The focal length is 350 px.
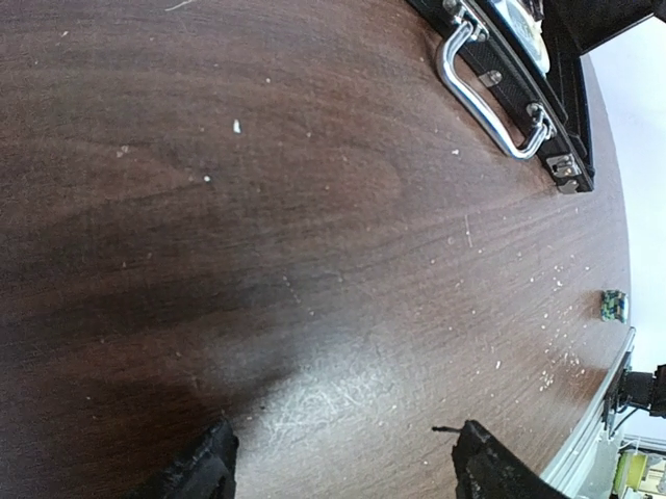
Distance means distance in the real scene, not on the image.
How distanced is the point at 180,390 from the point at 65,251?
0.05 metres

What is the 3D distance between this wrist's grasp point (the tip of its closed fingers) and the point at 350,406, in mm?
39

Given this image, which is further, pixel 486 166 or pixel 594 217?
pixel 594 217

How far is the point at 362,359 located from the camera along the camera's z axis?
0.14 metres

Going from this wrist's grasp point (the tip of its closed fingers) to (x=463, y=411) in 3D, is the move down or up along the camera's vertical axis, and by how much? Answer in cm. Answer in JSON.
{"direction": "down", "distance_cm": 3.2}

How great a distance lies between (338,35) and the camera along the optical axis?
0.14m

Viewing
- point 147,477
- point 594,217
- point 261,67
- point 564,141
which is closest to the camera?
point 147,477

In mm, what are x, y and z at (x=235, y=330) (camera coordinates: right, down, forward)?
(-34, 23, 107)

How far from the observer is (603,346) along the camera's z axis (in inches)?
14.96

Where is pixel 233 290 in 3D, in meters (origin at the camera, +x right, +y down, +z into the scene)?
(-0.035, 0.010, 0.108)

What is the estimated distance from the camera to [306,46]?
12.7 centimetres

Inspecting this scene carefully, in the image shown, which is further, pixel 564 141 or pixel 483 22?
pixel 564 141

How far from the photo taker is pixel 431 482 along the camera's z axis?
6.35 inches

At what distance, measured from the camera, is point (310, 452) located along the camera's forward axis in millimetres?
120

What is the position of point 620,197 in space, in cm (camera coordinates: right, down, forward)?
(52.2, -11.8, 50.7)

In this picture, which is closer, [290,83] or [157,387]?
[157,387]

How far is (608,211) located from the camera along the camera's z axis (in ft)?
1.38

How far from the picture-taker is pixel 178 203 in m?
0.10

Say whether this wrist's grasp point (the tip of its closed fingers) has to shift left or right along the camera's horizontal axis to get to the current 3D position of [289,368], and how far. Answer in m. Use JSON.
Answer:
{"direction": "left", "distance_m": 0.019}

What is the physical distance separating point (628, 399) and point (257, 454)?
2.011ft

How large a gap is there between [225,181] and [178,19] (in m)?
0.07

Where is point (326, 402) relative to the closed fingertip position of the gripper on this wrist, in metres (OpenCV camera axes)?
(-0.007, 0.002, 0.033)

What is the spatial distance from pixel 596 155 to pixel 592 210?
120 mm

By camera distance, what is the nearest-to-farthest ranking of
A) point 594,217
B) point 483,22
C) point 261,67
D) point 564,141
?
point 261,67
point 483,22
point 564,141
point 594,217

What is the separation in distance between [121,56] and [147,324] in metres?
0.09

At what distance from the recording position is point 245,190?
11.1cm

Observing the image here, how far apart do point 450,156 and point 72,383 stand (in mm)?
192
